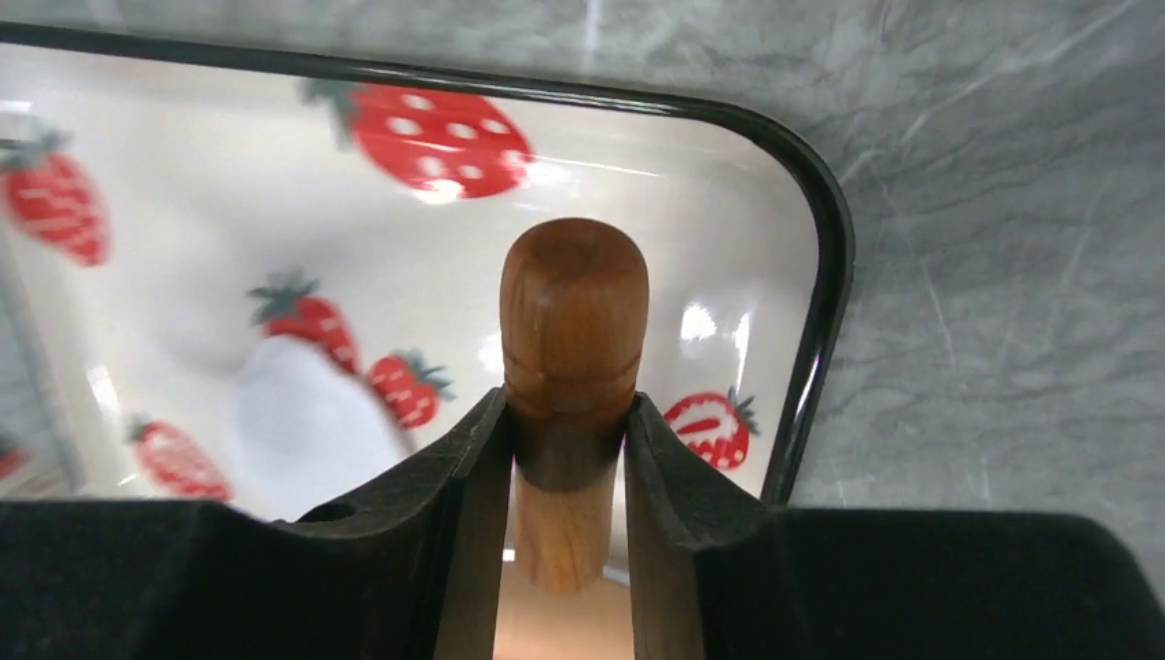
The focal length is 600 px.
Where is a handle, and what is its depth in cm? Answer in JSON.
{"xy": [576, 267], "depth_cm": 10.5}
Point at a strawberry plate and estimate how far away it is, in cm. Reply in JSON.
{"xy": [268, 205], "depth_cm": 23.0}
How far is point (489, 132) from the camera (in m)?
0.191
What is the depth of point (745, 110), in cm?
16.7
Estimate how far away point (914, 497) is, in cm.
19.4
